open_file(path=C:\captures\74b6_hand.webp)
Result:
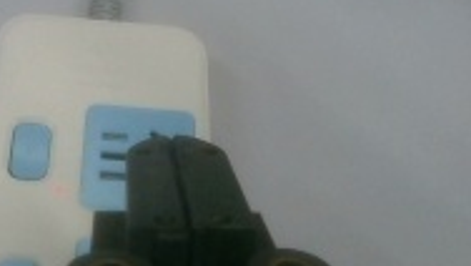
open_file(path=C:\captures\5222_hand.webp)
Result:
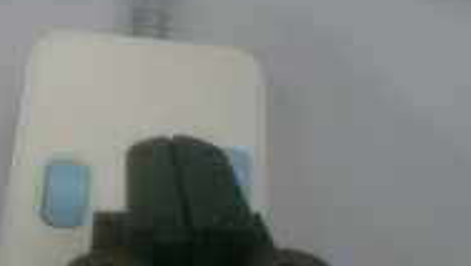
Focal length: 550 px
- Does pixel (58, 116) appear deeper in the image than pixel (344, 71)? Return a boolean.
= false
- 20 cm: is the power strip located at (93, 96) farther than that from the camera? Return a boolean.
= false
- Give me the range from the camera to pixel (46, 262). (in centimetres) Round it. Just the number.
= 13
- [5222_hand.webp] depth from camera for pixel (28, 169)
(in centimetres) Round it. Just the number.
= 14
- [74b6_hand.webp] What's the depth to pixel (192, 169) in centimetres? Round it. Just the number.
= 11
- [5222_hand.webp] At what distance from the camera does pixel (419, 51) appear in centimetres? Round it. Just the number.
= 22
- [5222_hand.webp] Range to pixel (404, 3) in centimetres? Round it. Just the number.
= 23
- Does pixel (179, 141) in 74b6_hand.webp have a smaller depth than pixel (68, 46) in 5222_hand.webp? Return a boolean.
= true
